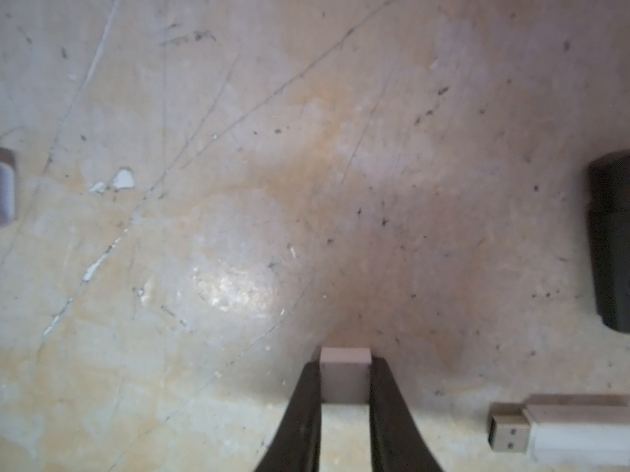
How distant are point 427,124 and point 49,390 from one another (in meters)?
0.165

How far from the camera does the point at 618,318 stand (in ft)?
0.251

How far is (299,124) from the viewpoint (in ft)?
0.270

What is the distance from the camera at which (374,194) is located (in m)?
0.084

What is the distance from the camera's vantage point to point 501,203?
8.0 cm

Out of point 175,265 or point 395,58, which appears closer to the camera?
point 395,58

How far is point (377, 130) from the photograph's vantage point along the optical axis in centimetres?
8.0

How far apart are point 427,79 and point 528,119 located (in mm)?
33

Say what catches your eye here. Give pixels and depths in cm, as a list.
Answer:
- black swivel drive (628, 241): 7.0 cm
- small white usb drive cover (346, 377): 9.1 cm

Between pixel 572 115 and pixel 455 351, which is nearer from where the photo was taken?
pixel 572 115

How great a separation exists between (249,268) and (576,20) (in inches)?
4.79

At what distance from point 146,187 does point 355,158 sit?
0.068 m

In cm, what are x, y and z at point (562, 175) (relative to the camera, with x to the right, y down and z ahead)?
(7.9, -1.8, 7.6)

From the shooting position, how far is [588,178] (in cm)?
7.5

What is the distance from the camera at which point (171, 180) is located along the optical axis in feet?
0.297

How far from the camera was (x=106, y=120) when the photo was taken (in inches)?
3.49

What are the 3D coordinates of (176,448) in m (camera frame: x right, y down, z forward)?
(-0.055, 0.080, 0.115)
